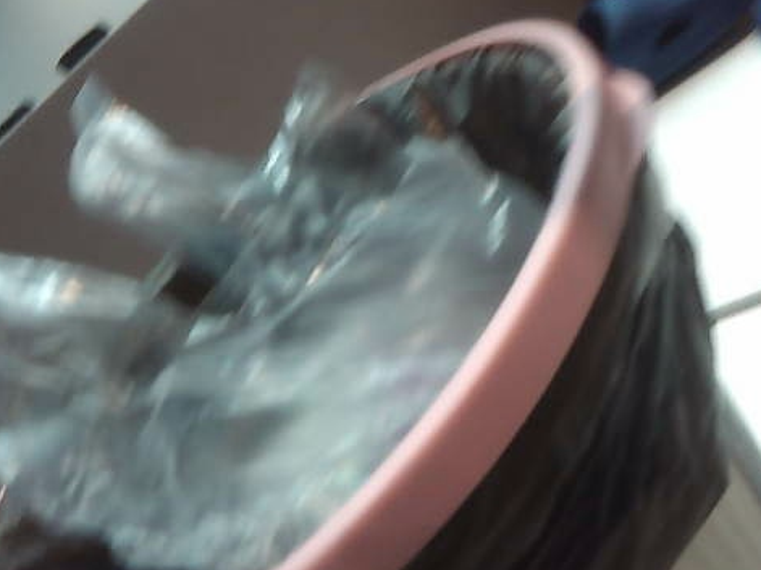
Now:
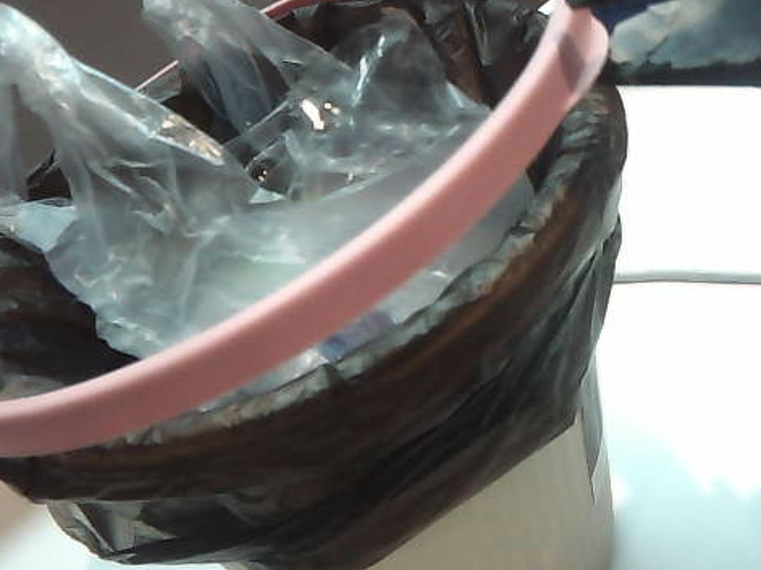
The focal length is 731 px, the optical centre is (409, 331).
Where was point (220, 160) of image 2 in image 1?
[131, 309]
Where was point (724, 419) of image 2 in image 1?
out of view
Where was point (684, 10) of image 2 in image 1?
out of view
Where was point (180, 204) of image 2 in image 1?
[102, 380]
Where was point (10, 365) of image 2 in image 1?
out of view
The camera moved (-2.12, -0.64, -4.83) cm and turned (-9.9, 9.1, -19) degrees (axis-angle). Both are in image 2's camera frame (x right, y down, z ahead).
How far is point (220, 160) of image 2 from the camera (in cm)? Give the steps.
In image 1: (131, 309)
Lens distortion: small
Corrected for the turn = (131, 309) rotated by (9.9, -9.1, 19) degrees = (26, 55)
Shift in x = 26 - 220 = -194 px
Pixels from centre = 26 - 409 = -383 px
Depth = (focal length × move right - pixels from centre × move ahead) / shift = (731 × (-2.12) - (-383) × (-4.83)) / (-194) = (-1549.72 - 1849.89) / (-194) = -3399.61 / (-194) = 17.5 cm
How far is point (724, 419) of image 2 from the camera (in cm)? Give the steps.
In image 1: out of view, so can't triangulate
Depth ≈ 43.3 cm
